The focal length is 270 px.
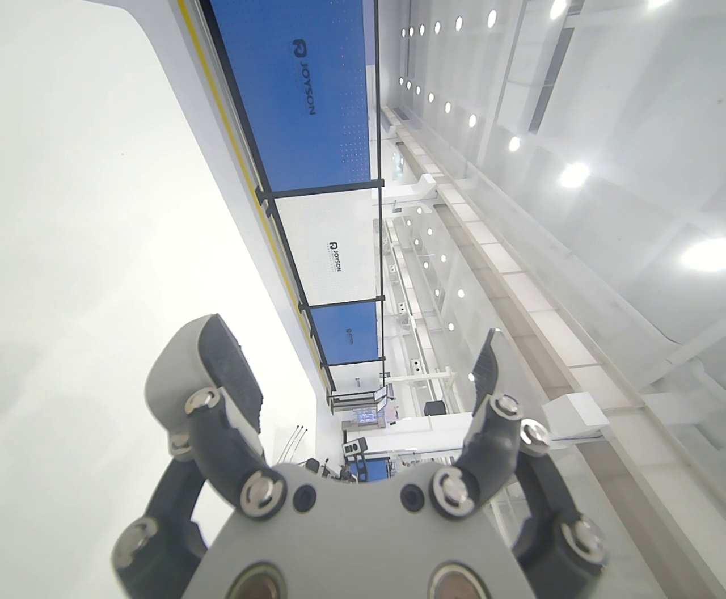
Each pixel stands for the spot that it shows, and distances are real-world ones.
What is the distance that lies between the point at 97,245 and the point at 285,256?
2374 mm

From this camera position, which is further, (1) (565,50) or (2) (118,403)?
(1) (565,50)

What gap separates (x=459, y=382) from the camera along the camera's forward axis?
5.165 metres

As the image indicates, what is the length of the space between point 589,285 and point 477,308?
2.000 meters

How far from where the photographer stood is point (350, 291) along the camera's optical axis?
2828 millimetres

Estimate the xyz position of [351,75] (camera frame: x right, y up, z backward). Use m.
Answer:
(-0.049, 1.639, -1.721)

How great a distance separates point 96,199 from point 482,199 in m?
5.099

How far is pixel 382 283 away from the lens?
2.812 m

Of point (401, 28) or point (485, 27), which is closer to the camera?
point (485, 27)

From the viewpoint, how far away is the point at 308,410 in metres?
0.869

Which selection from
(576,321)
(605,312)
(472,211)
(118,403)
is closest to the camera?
(118,403)

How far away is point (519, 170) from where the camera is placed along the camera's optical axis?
345.6 centimetres

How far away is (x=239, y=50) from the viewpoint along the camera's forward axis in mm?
1605

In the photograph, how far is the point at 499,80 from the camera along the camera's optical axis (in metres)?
3.411

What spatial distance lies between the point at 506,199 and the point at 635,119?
1.760 m

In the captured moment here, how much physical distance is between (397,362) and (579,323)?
3.097 metres

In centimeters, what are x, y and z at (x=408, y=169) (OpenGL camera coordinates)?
(115.1, 334.1, -581.0)

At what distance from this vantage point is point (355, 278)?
2.695 meters

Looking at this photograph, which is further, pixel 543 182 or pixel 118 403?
pixel 543 182

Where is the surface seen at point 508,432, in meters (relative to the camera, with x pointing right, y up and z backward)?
(0.043, -0.033, -0.072)

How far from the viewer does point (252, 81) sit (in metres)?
1.719

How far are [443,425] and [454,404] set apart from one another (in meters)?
1.026

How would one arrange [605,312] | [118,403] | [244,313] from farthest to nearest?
[605,312]
[244,313]
[118,403]
